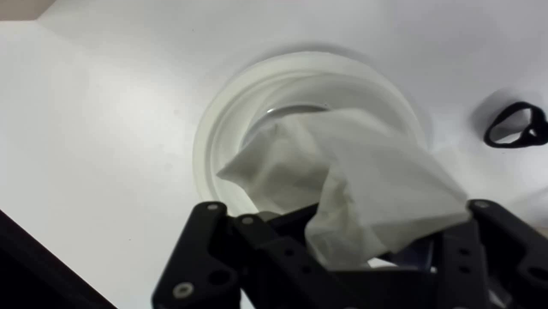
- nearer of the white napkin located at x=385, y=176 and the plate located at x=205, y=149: The white napkin.
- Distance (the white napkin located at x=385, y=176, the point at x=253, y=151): 0.063 m.
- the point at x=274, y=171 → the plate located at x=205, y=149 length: 0.084 m.
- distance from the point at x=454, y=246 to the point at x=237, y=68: 0.155 m.
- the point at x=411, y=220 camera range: 0.111 m.
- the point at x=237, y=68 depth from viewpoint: 0.199 m.
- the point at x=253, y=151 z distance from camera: 0.154 m.
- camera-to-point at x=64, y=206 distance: 0.247 m.
